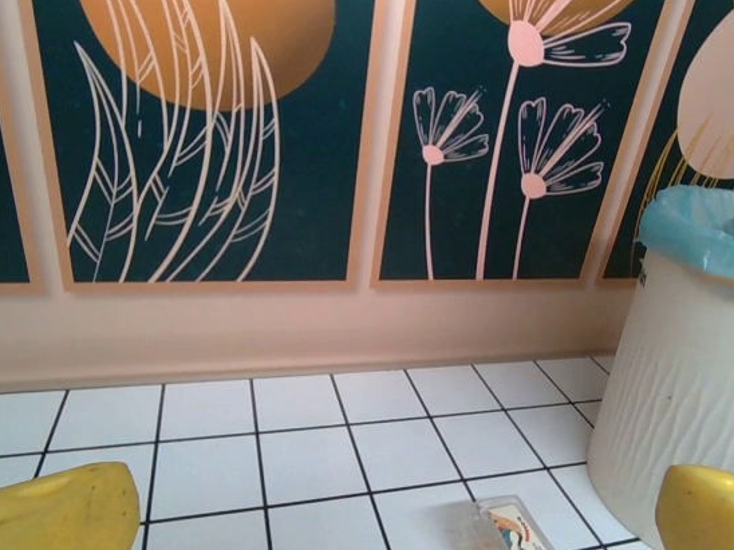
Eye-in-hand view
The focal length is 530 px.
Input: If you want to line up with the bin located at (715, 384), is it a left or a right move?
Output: right
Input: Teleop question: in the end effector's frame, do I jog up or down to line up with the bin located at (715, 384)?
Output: down
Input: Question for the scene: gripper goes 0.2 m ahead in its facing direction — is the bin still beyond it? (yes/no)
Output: yes
